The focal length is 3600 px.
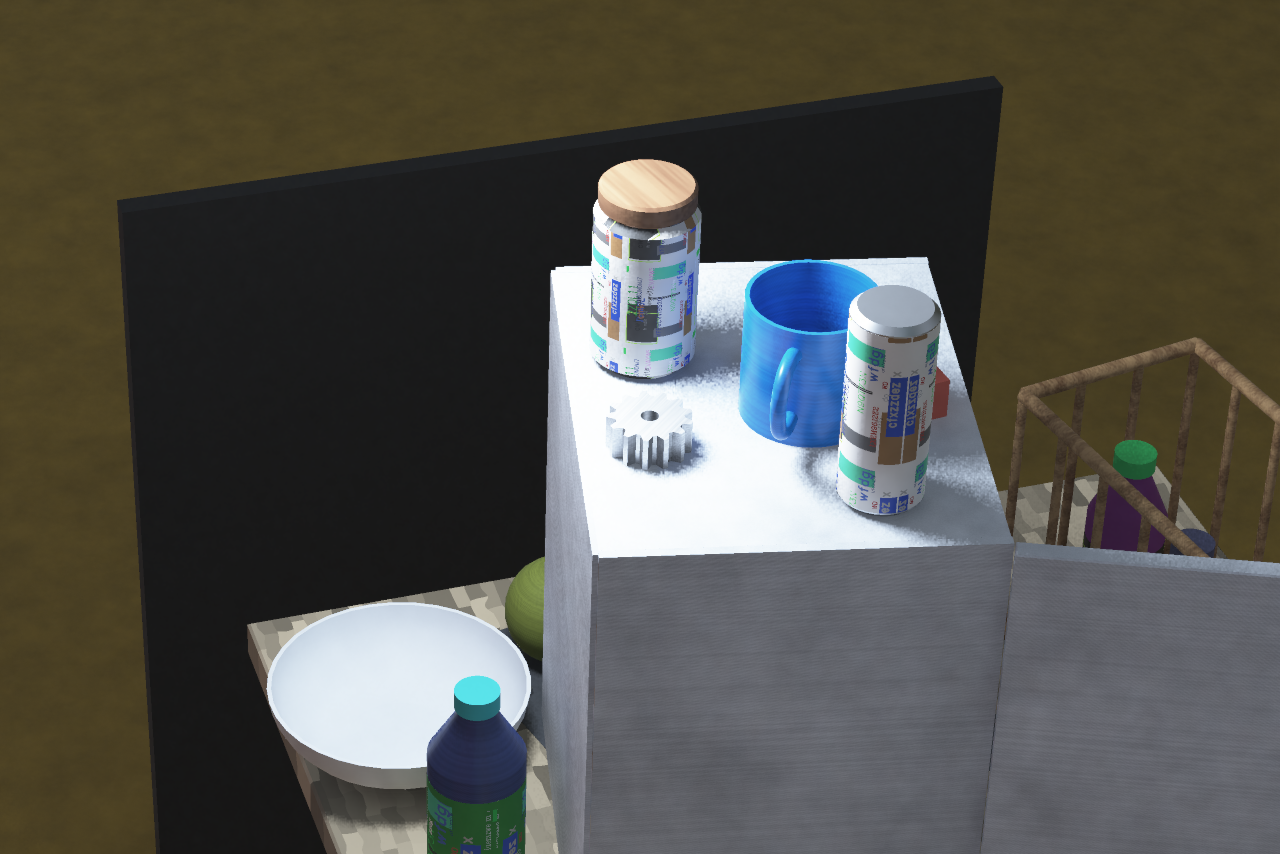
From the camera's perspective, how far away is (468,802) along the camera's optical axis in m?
2.321

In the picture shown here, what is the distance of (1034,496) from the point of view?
9.155 feet

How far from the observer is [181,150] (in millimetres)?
4915

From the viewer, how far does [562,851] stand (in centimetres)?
239.8

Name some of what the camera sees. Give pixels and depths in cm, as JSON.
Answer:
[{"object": "mug", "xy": [797, 350], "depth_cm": 214.7}, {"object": "jar", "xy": [645, 269], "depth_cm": 219.1}]

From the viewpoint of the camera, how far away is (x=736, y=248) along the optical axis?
119.54 inches

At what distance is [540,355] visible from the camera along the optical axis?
303.3cm

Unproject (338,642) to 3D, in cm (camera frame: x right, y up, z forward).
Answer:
(-21.4, -15.3, 256.2)

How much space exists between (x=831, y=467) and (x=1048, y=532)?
410 mm

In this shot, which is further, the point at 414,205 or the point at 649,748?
the point at 414,205

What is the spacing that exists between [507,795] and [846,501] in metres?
0.343

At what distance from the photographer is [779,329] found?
2147mm

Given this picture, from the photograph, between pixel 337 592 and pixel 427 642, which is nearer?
pixel 427 642

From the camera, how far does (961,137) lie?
3.047 m

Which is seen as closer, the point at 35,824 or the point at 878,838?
the point at 878,838

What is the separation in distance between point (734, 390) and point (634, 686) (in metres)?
0.208

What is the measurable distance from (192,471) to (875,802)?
3.090 ft

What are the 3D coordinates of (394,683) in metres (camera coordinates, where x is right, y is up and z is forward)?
(-0.175, -0.183, 2.566)
